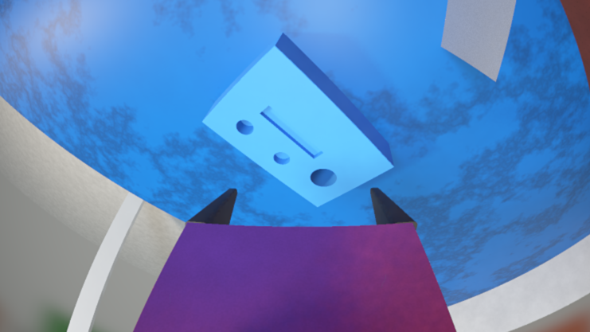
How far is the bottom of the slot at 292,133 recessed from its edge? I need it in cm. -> 0.6
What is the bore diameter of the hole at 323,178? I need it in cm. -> 3.0
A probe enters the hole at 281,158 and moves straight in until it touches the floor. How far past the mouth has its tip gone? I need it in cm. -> 0.9
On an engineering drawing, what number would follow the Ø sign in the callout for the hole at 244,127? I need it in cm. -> 1.8
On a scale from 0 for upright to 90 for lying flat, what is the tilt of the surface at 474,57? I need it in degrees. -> 18
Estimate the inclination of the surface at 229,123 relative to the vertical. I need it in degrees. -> 90
